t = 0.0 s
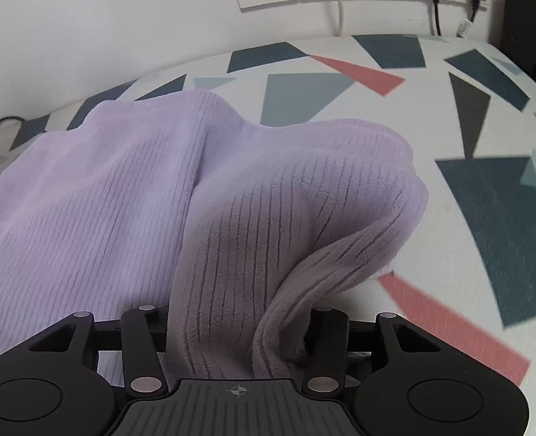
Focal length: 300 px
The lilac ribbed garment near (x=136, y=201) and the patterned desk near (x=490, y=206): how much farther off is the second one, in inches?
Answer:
Approximately 2.0 in
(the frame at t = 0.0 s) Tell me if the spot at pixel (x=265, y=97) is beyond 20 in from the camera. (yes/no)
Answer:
No
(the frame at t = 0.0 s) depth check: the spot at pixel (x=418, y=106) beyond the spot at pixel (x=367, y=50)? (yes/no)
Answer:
No
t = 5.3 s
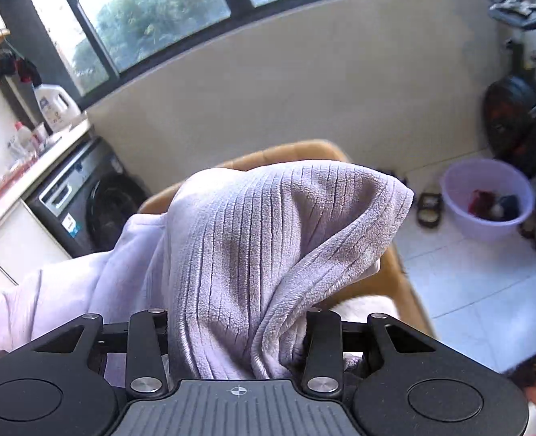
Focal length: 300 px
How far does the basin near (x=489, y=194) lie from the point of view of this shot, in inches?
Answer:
Approximately 45.0 in
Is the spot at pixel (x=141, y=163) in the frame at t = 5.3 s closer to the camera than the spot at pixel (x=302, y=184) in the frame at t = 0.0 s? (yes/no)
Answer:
No
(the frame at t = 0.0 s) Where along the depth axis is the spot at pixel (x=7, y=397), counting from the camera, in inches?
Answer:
Approximately 1.4 in
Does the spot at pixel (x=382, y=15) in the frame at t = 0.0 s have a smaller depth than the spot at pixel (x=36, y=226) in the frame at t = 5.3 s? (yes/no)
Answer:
Yes
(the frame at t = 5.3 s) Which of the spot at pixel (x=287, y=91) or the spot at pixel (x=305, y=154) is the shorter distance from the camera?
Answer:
The spot at pixel (x=305, y=154)
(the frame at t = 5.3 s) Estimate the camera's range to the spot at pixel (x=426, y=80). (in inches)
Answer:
Approximately 47.4 in
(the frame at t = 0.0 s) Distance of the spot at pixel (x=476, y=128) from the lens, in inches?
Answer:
Approximately 9.1 in
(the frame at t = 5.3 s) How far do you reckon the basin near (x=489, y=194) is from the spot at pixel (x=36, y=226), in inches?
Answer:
Approximately 75.4 in
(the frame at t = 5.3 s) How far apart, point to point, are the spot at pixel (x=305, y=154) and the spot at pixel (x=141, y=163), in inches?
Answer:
Approximately 48.6 in
